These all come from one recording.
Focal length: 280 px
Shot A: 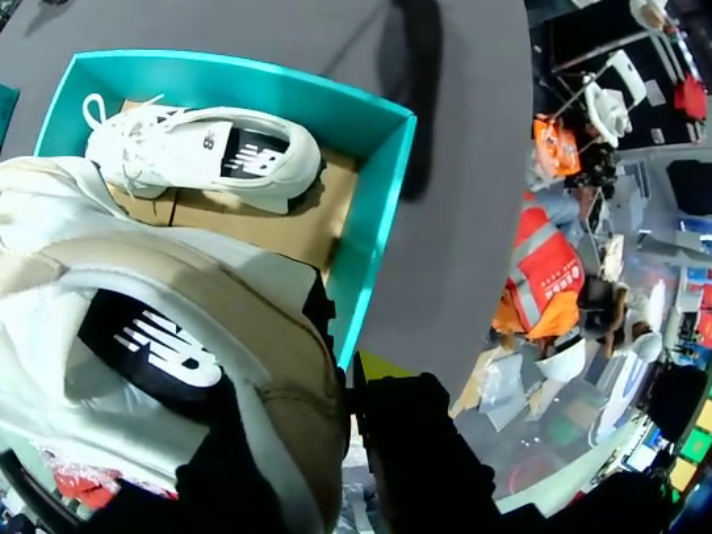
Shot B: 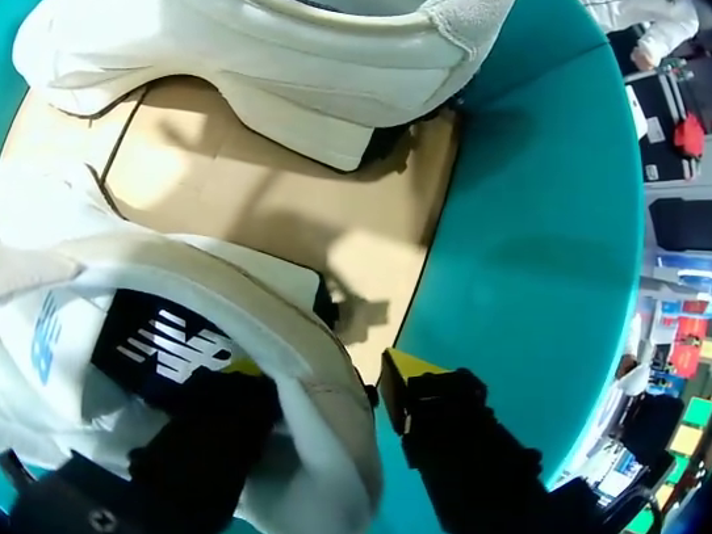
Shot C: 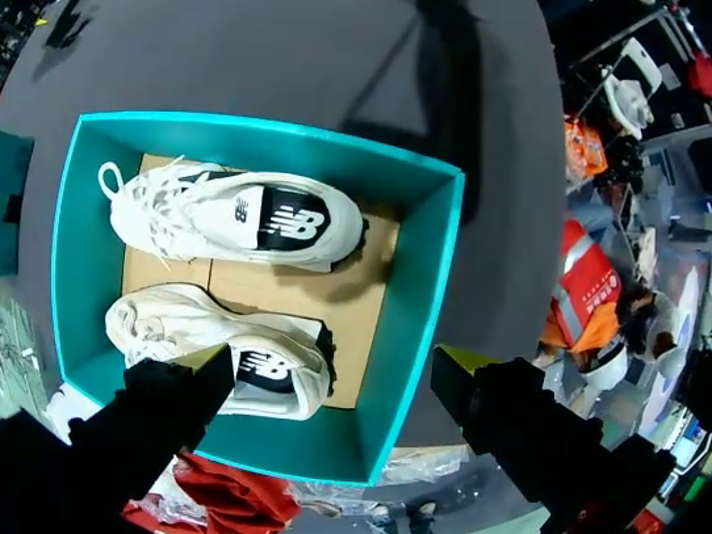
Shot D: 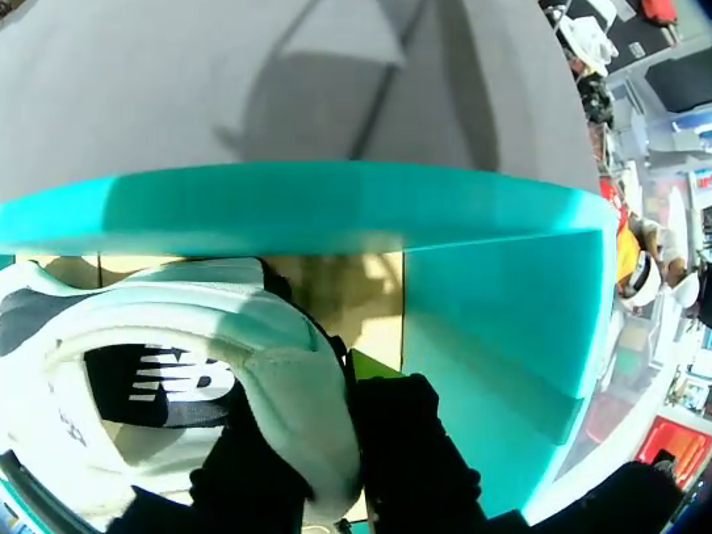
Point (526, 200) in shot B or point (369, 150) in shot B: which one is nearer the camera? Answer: point (526, 200) in shot B
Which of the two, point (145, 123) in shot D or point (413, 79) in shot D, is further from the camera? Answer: point (413, 79) in shot D
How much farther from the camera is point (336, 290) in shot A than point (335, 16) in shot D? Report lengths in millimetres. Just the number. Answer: 124
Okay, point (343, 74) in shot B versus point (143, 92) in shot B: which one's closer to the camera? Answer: point (343, 74) in shot B
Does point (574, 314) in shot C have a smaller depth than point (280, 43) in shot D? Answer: no
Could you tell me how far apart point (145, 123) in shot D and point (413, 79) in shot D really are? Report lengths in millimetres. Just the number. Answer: 207
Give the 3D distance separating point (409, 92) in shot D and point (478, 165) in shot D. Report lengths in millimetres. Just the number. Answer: 78
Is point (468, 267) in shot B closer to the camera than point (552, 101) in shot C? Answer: yes
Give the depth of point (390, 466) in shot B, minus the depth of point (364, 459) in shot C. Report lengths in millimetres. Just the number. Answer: -112
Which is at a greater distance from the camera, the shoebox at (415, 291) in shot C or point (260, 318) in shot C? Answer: point (260, 318) in shot C
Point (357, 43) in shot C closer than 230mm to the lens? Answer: no
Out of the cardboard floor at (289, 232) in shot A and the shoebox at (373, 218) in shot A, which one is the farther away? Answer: cardboard floor
